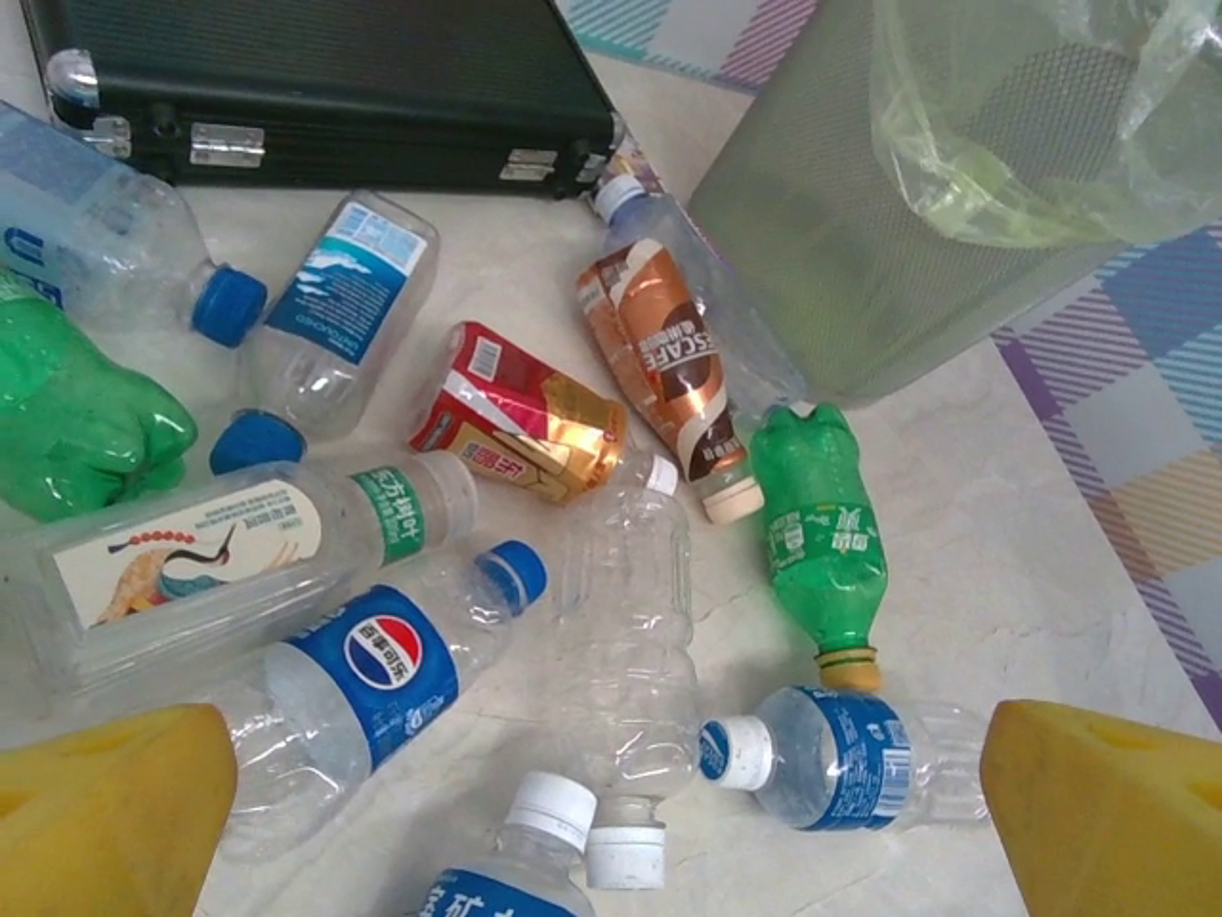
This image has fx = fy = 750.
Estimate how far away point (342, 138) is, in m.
0.378
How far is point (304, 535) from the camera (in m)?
0.261
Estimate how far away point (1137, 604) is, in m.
0.610
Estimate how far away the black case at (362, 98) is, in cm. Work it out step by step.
True size ≈ 28.8 cm
Edge pixels: (50, 98), (606, 98)
Size in pixels = 606 − 50 = 556 px
Depth = focal length × true size ÷ size in pixels = 750 × 28.8 ÷ 556 = 38.8 cm
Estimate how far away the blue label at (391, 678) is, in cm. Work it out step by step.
True size ≈ 5.0 cm
Edge pixels: (343, 608), (424, 726)
Size in pixels = √((424 − 343)² + (726 − 608)²) = 143 px
Depth = focal length × true size ÷ size in pixels = 750 × 5.0 ÷ 143 = 26.2 cm
